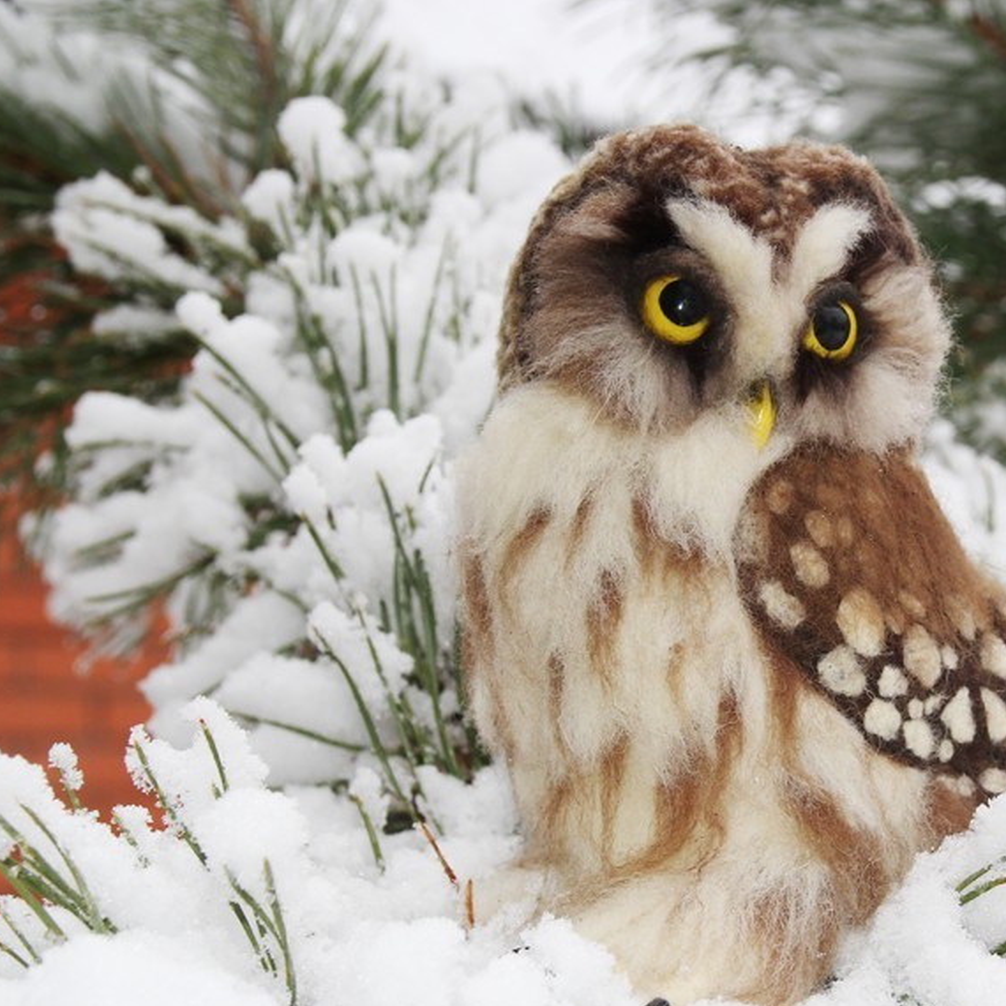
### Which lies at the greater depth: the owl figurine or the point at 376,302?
the point at 376,302

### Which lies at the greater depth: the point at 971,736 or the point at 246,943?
the point at 971,736

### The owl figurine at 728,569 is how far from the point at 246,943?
0.134 metres

